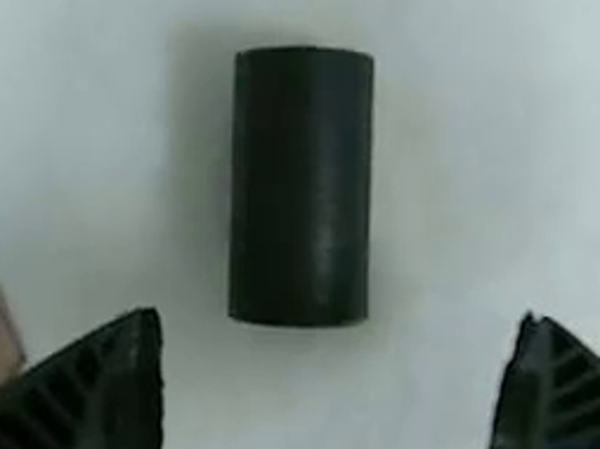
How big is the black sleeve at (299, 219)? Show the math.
Physical size ≈ 3.6 cm
Edges: (297, 327), (304, 46)
Size in pixels = √((304 - 297)² + (327 - 46)²) = 281 px
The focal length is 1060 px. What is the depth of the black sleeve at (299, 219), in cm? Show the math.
Depth = focal length · physical size / size in pixels = 1060 · 3.6 / 281 = 13.6 cm
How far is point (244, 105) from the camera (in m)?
0.137
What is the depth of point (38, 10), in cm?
15.1
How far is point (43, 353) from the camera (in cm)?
15.0
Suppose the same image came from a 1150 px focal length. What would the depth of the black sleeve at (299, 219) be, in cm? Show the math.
Depth = focal length · physical size / size in pixels = 1150 · 3.6 / 281 = 14.7 cm
